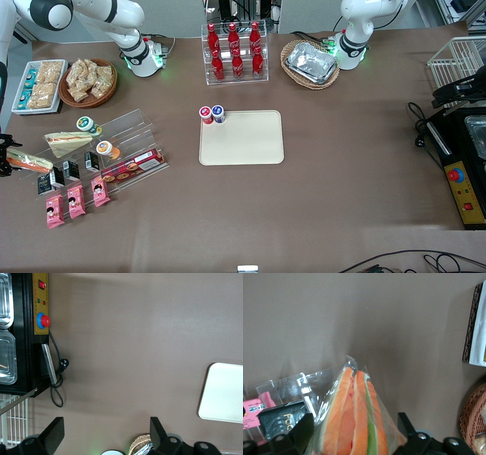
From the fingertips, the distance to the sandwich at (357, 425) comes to 2 cm.
